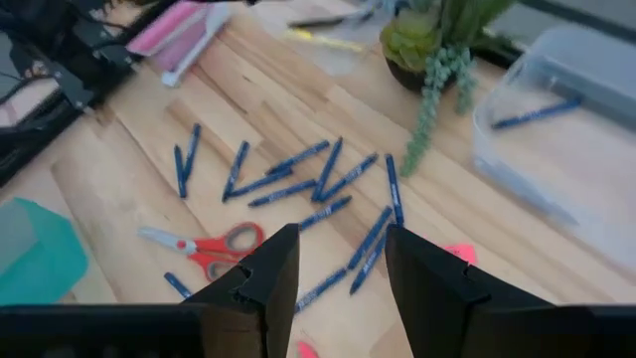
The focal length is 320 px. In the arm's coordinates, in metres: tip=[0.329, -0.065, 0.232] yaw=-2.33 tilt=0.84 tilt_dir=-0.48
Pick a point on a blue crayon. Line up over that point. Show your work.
Blue crayon: pixel (308, 184)
Where the gripper would land: (395, 298)
Error right in the picture: about -0.088 m
Error up in the picture: about 0.129 m
Picture right, in the arm's axes = (cos(yaw), sin(yaw)) = (cos(-2.33), sin(-2.33)) = (-0.688, -0.725)
Picture up, in the arm's axes = (-sin(yaw), cos(yaw)) = (0.725, -0.688)
Move = error right * picture right + error up * picture up = -0.088 * (-0.688, -0.725) + 0.129 * (0.725, -0.688) = (0.154, -0.025) m
Goal = tip + move = (0.329, -0.065) + (0.154, -0.025) = (0.483, -0.090) m
Distance to move = sqrt(0.154^2 + (-0.025)^2) = 0.156 m
Already lined up (within 0.02 m)? 0.156 >= 0.02, so no
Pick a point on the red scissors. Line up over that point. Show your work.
Red scissors: pixel (211, 252)
Where the gripper would land: (395, 298)
Error right in the picture: about -0.207 m
Error up in the picture: about 0.054 m
Picture right, in the arm's axes = (cos(yaw), sin(yaw)) = (cos(-2.33), sin(-2.33)) = (-0.688, -0.725)
Picture up, in the arm's axes = (-sin(yaw), cos(yaw)) = (0.725, -0.688)
Move = error right * picture right + error up * picture up = -0.207 * (-0.688, -0.725) + 0.054 * (0.725, -0.688) = (0.182, 0.113) m
Goal = tip + move = (0.329, -0.065) + (0.182, 0.113) = (0.511, 0.048) m
Distance to move = sqrt(0.182^2 + 0.113^2) = 0.214 m
Already lined up (within 0.02 m)? 0.214 >= 0.02, so no
